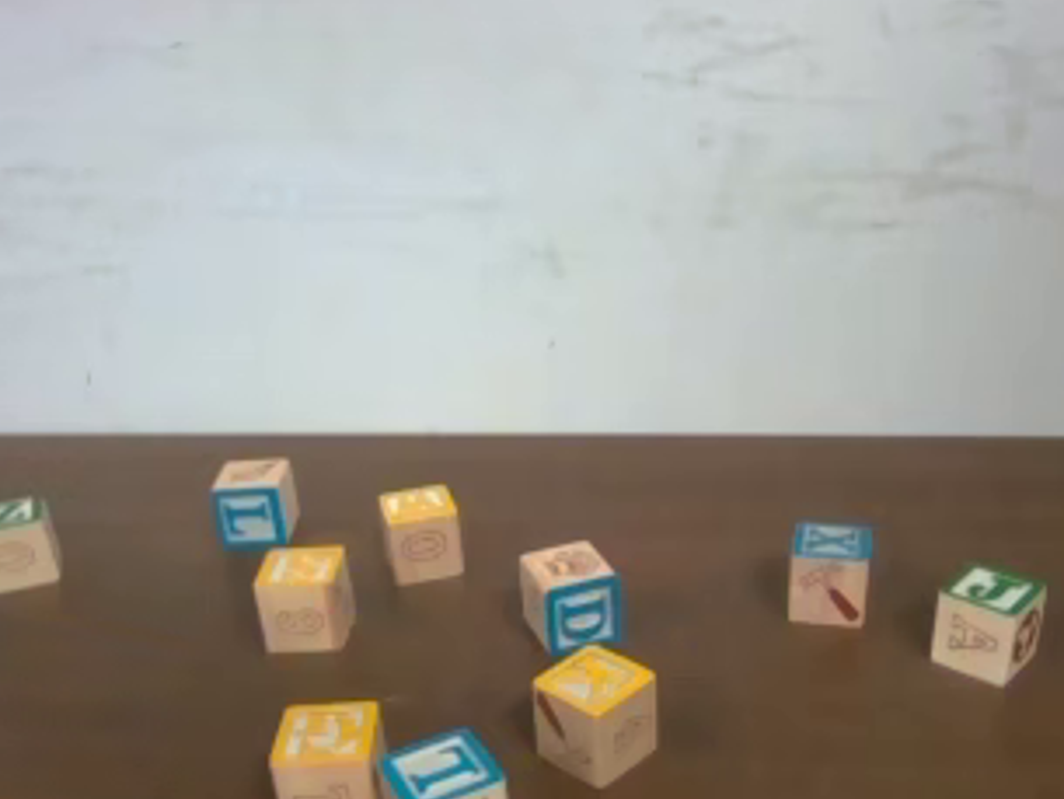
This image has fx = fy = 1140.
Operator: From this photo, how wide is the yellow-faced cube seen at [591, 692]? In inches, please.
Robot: Probably around 1.6 in.
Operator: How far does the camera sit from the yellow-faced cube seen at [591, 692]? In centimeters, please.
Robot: That's 37.0 cm.
